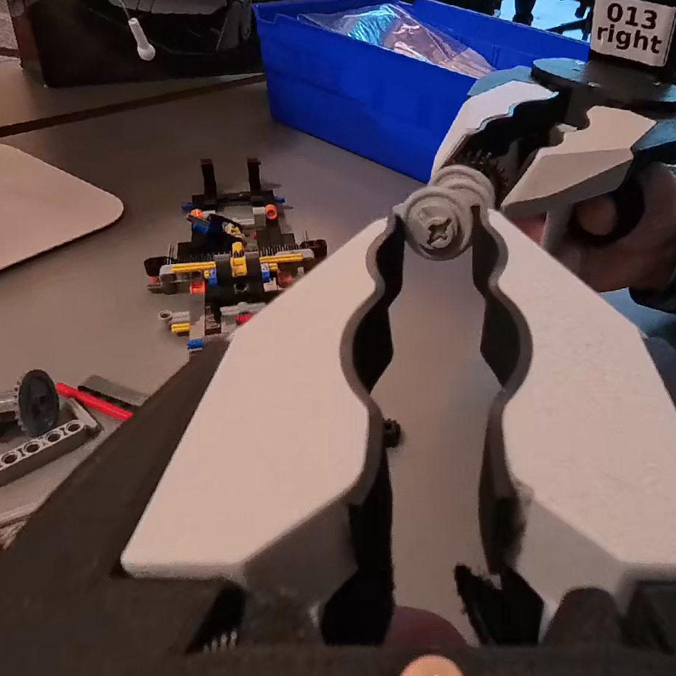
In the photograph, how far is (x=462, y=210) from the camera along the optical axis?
5.43 inches

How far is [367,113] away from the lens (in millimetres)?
491

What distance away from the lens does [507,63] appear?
0.577 meters

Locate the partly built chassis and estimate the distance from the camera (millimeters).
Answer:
(234, 265), 346 millimeters

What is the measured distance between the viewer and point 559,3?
4272 millimetres

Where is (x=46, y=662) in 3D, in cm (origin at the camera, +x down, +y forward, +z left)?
(2.9, 6.3, 2.6)

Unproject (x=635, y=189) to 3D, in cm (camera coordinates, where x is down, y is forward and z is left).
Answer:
(-6.1, 22.1, -12.2)

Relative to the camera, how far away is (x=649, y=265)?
0.304 meters

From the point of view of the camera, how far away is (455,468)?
0.901ft

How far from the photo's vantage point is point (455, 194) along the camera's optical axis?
0.139 metres

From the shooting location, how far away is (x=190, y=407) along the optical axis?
8.8 centimetres
